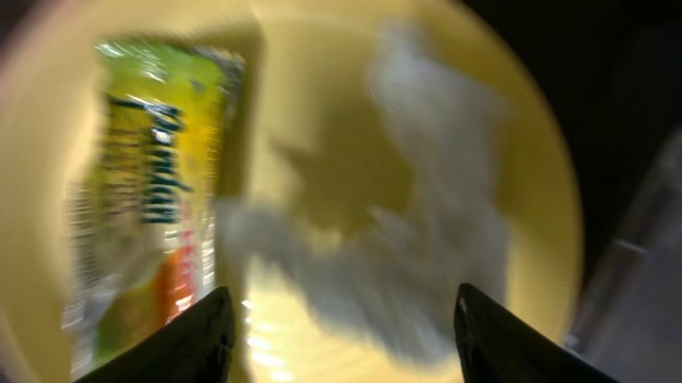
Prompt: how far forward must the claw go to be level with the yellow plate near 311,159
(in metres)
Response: 0.045

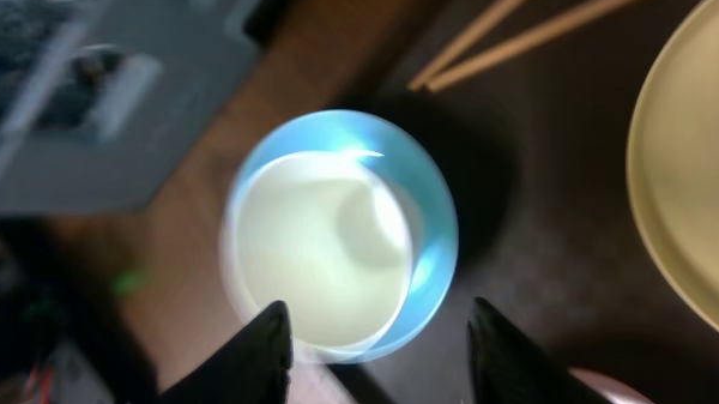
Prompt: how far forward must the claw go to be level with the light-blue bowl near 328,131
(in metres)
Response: 0.120

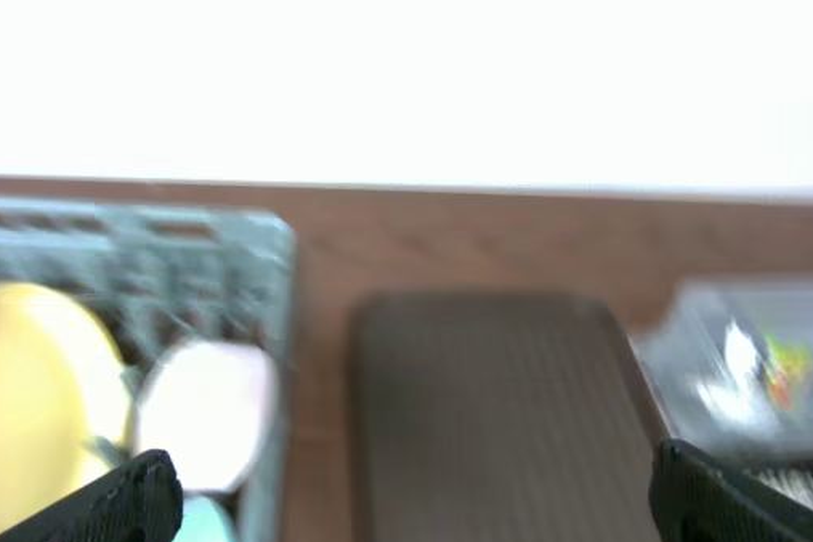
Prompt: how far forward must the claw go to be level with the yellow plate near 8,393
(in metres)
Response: 0.207

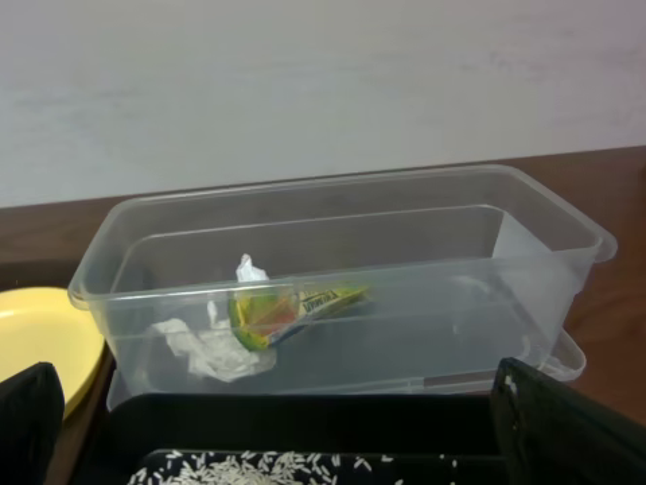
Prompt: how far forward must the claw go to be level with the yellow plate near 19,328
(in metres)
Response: 0.243

